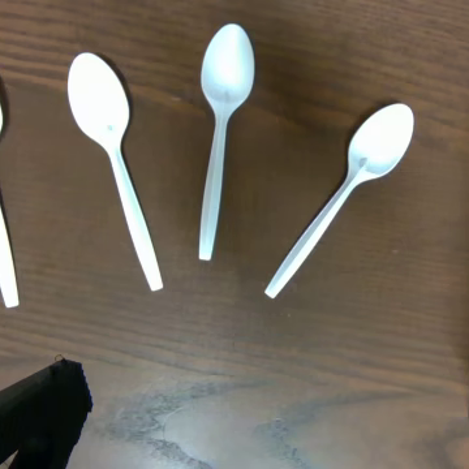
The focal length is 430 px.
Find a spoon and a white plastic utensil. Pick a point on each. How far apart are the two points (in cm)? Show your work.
Spoon: at (382, 138), depth ≈ 30.9 cm
White plastic utensil: at (228, 67), depth ≈ 30.1 cm
Difference in the image plane ≈ 12.2 cm
Depth difference = 30.9 - 30.1 = 0.8 cm
Distance = √(difference in the image plane² + depth difference²) = √(12.2² + 0.8²) = 12.2 cm
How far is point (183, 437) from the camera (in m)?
0.278
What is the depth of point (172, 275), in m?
0.290
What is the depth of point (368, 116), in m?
0.321
